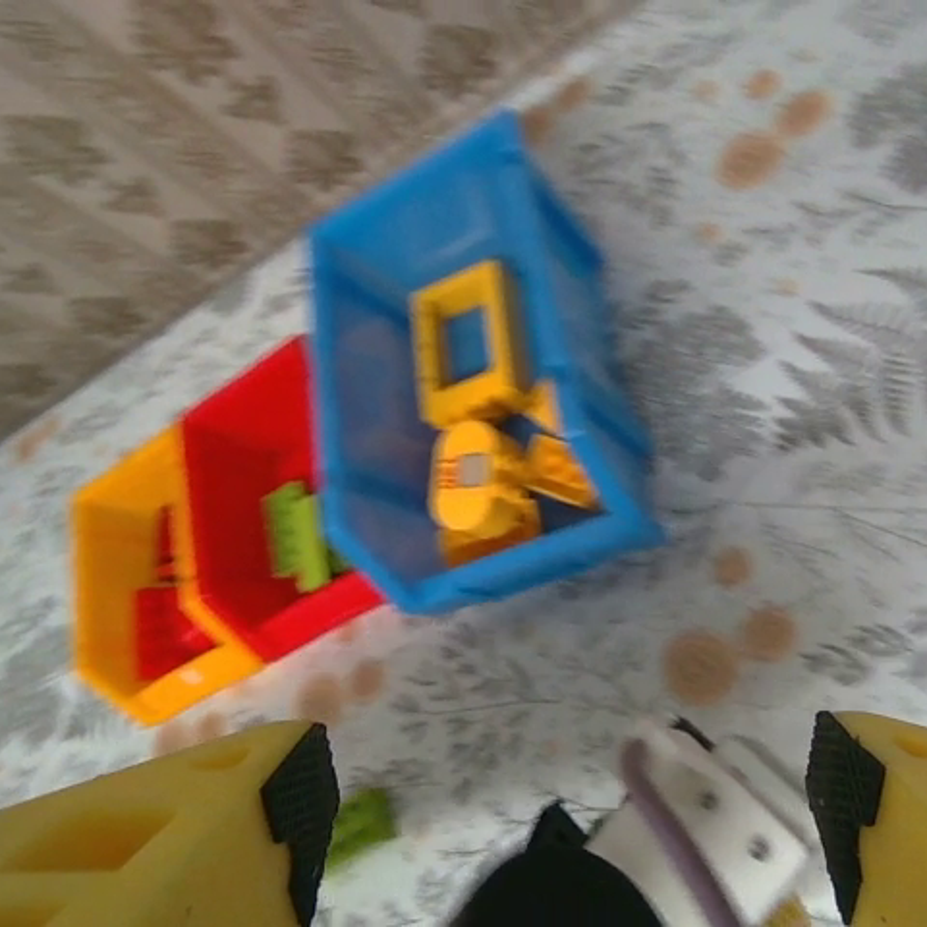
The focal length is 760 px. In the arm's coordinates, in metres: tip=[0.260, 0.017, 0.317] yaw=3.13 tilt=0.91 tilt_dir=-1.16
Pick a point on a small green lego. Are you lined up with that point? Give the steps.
Small green lego: pixel (365, 815)
Where the gripper would land if lowered straight down: (879, 744)
Offset right in the image ≈ -0.286 m
Offset up in the image ≈ -0.032 m
Image right, in the arm's axes = (cos(yaw), sin(yaw)) = (cos(3.13), sin(3.13)) = (-1.000, 0.012)
Image up, in the arm's axes = (-sin(yaw), cos(yaw)) = (-0.012, -1.000)
Move = offset right · image right + offset up · image up = -0.286 · (-1.000, 0.012) + (-0.032) · (-0.012, -1.000) = (0.286, 0.029) m
Goal = tip + move = (0.260, 0.017) + (0.286, 0.029) = (0.546, 0.046) m
Distance to move = √(0.286² + 0.029²) = 0.287 m
Lined up (within 0.02 m)? 0.287 ≥ 0.02, so no
